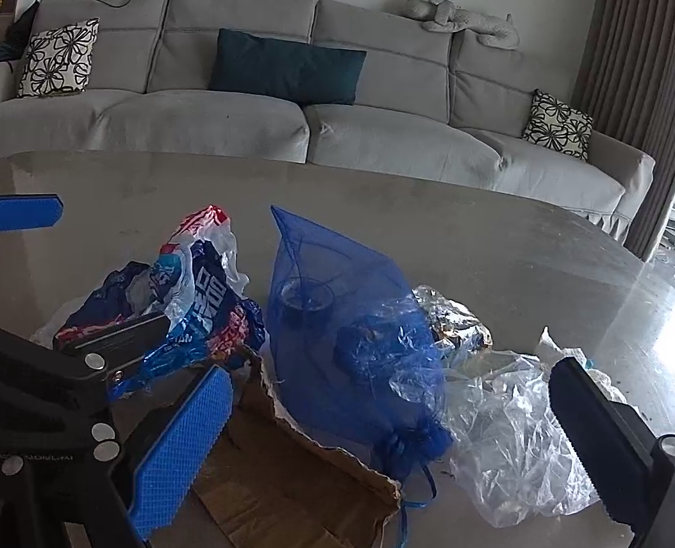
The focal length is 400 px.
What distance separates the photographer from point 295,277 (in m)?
0.225

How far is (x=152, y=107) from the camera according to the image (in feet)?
3.589

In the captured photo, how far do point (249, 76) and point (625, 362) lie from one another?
1540 millimetres

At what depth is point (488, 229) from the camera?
0.555 m

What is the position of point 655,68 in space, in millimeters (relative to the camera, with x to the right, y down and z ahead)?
(1701, -1138, 1406)

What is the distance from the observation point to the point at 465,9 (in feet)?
5.354

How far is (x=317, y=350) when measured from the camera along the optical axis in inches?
8.94

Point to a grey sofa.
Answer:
(295, 106)

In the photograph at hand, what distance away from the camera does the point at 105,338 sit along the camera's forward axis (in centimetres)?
12.4

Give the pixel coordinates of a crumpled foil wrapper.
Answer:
(456, 324)

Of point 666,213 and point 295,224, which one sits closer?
point 295,224

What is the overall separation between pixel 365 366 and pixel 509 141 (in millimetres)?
1619

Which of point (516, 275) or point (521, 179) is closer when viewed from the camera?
point (516, 275)

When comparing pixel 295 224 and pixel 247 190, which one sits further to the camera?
pixel 247 190

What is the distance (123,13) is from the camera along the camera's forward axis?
4.291 ft

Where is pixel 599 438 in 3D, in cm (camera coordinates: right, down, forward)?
(6.0, 4.0, 7.2)

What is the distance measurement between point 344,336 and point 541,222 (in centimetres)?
56.4

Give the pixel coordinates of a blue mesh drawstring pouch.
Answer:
(353, 343)

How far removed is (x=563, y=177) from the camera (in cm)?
141.2

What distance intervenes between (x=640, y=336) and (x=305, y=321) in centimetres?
38.9
